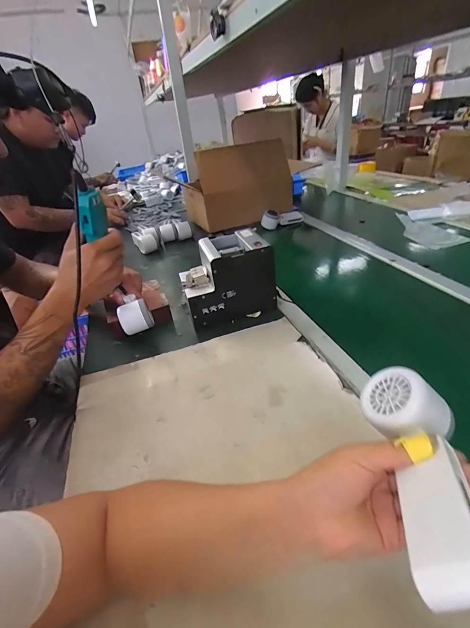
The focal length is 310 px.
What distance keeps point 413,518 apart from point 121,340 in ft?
1.87

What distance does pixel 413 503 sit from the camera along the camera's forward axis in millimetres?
202

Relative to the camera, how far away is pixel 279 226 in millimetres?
1146

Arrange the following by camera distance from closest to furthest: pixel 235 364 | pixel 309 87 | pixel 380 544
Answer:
pixel 380 544 < pixel 235 364 < pixel 309 87

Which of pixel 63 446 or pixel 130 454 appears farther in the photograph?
pixel 63 446

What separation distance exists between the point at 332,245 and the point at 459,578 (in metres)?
1.66

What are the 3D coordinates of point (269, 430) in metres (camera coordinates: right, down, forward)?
(0.047, 0.159, 0.432)

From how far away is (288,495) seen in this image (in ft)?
0.76

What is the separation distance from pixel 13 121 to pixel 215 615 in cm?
145.1

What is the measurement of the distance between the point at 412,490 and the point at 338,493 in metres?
0.05

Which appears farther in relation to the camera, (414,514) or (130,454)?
(130,454)

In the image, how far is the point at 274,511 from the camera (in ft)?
0.75

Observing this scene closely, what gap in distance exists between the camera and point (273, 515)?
0.746 ft

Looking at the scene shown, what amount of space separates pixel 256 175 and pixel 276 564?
108.8 cm

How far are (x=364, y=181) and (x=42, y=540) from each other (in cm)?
173.4

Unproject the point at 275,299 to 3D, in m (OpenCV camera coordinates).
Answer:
(0.085, -0.031, 0.663)

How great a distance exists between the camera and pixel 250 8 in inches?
22.47

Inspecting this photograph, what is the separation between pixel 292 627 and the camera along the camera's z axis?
267mm

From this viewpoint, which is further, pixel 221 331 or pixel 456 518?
pixel 221 331

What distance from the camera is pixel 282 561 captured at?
219mm

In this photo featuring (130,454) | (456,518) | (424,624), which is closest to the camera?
(456,518)

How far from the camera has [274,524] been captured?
22.5 centimetres

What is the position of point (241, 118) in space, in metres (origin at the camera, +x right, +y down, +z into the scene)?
(0.039, -1.121, 1.808)
